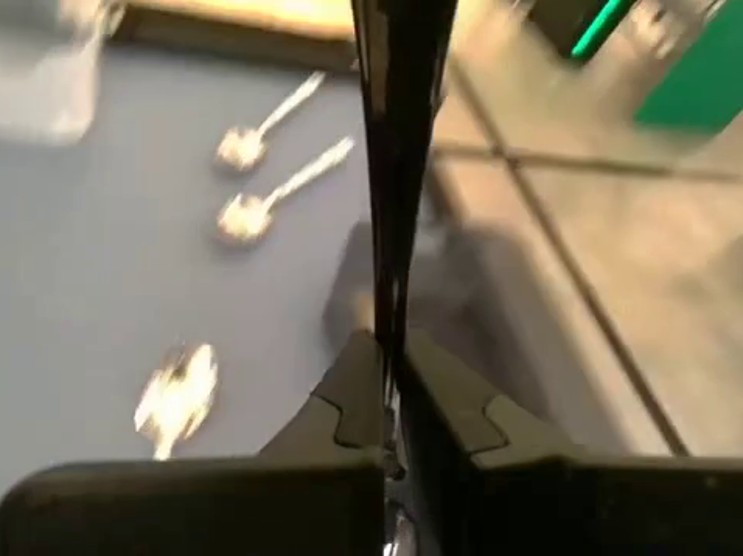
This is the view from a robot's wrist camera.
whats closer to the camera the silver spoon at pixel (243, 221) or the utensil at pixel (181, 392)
utensil

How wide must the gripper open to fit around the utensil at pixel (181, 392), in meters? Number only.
0.04

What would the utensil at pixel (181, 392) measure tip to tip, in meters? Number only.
0.07

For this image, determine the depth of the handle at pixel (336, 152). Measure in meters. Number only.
0.48

